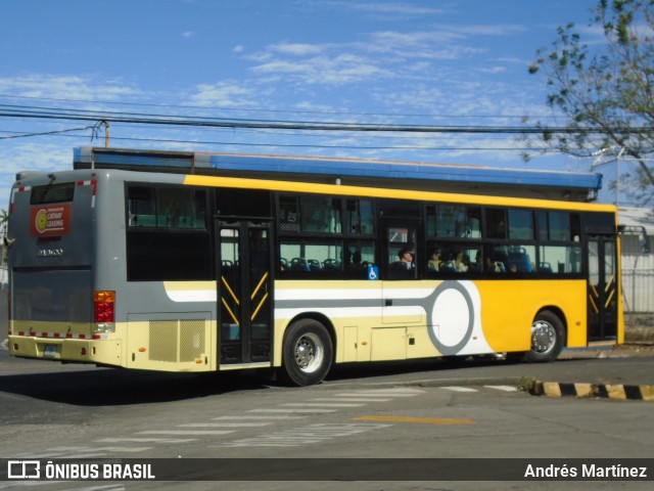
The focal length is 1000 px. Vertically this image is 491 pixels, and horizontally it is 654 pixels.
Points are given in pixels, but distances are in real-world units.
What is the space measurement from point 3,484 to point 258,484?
220cm

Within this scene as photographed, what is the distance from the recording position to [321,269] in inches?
663

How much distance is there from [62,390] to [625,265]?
25.4 metres

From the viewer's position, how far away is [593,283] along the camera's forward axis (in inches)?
847

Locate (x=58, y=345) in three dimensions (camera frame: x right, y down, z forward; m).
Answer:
(-3.91, 1.45, 14.52)

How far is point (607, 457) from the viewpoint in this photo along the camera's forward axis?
9.47 metres

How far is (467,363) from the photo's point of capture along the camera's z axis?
21.8 metres

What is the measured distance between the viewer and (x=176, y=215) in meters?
14.9

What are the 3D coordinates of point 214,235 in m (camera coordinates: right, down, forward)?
(-1.74, -0.15, 15.38)

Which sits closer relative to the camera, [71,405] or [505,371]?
[71,405]

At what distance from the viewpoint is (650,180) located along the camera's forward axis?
115ft

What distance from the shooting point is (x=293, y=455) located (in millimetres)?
9680

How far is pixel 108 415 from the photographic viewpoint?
44.2 ft

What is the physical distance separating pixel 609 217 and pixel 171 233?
11057mm

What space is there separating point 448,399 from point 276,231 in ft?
12.8

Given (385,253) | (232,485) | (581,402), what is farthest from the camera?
(385,253)

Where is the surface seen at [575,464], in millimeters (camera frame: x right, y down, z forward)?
(2271, 2001, 9094)

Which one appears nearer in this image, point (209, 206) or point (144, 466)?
point (144, 466)

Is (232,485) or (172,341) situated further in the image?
(172,341)

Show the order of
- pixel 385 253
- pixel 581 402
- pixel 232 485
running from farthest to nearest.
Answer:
1. pixel 385 253
2. pixel 581 402
3. pixel 232 485

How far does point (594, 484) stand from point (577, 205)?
13752 millimetres

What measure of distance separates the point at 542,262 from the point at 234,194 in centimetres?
771

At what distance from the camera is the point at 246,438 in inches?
437
